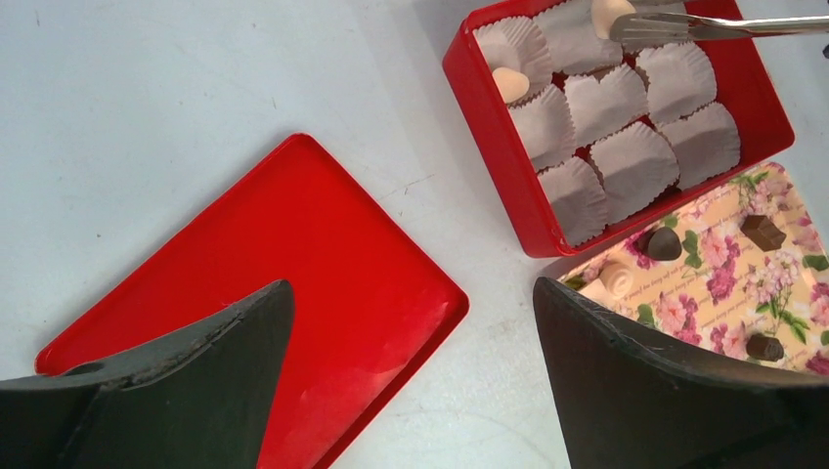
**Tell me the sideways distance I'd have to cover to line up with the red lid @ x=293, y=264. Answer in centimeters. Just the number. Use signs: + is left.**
+9.4

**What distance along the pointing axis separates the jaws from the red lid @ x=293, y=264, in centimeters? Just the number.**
11.0

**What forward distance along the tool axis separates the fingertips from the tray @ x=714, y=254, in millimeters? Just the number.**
159

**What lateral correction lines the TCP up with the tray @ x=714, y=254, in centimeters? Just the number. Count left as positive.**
-29.0

